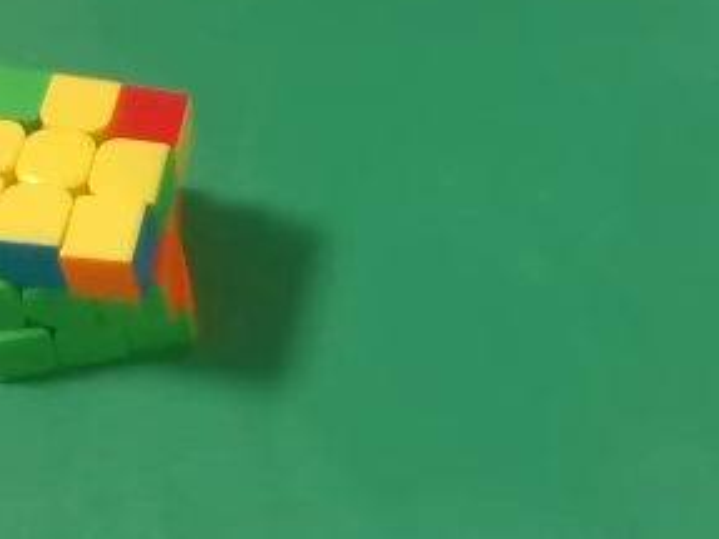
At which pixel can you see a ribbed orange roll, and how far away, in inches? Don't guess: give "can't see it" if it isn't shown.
can't see it
Camera-to-puzzle cube range? Don't guess: give "can't see it" if it isn't shown.
Estimated at 14.7 inches.
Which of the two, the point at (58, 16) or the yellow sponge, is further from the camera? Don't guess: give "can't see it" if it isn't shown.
can't see it
